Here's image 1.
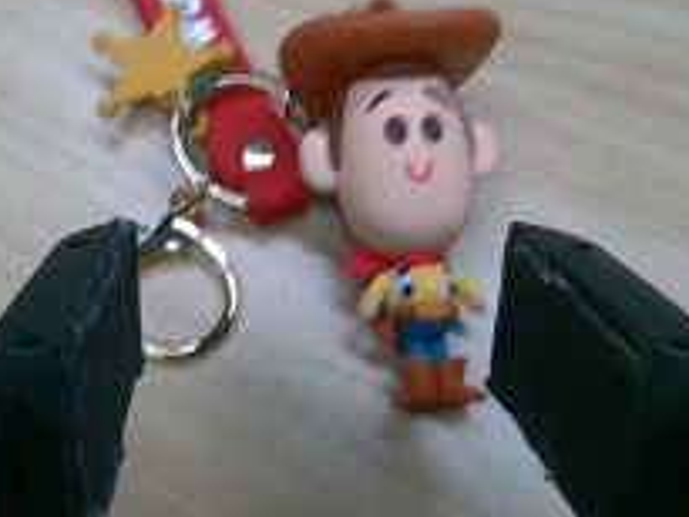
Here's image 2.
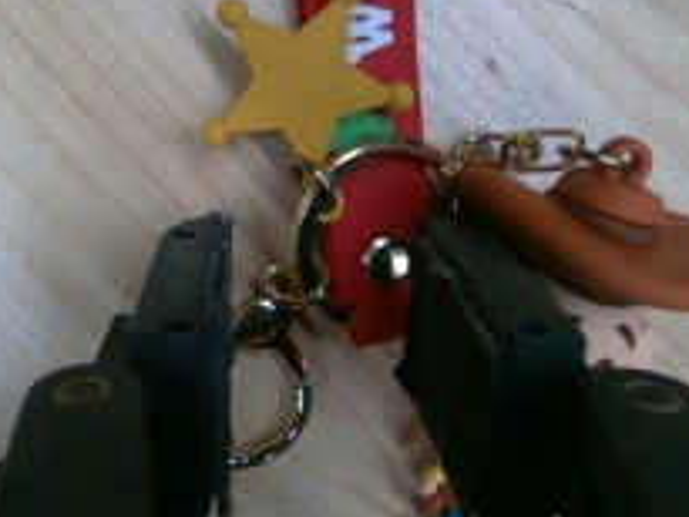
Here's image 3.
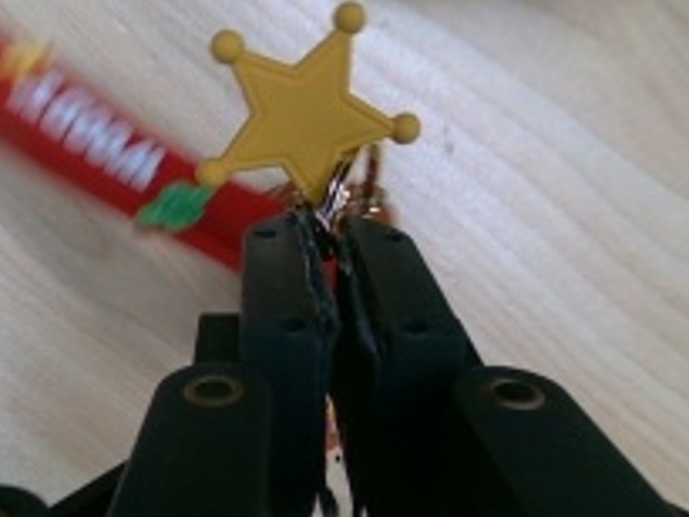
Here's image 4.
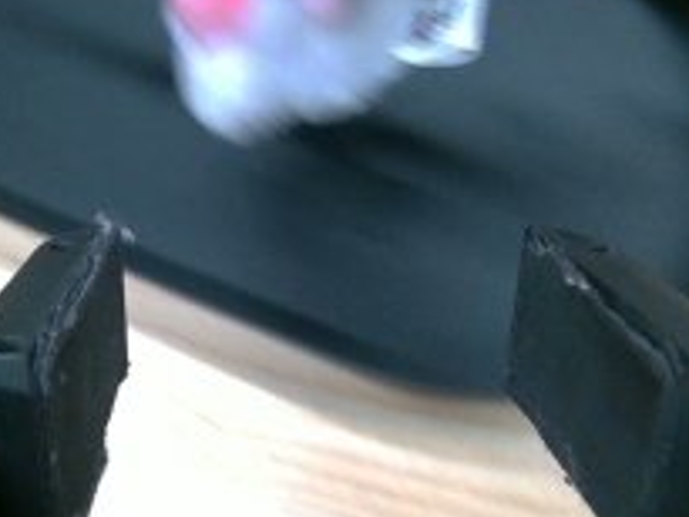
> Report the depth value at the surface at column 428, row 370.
About 20.1 cm
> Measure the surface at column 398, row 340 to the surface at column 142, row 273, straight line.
About 7.7 cm
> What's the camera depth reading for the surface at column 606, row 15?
About 22.2 cm
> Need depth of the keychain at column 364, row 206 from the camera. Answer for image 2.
About 10.9 cm
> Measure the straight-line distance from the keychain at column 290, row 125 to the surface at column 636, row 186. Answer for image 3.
About 13.1 cm
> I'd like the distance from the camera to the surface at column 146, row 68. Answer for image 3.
About 16.6 cm
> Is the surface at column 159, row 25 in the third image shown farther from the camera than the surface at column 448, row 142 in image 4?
No
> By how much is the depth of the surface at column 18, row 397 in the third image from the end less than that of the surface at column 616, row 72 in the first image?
6.3 cm
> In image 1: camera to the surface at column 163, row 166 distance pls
About 14.4 cm
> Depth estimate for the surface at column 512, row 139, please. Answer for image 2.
About 11.2 cm
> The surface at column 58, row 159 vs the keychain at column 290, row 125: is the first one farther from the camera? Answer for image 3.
Yes
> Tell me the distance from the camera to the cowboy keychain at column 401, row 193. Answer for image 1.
About 12.4 cm
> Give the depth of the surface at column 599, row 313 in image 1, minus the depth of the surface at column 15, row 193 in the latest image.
-13.7 cm
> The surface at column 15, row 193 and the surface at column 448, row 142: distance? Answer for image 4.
About 13.4 cm
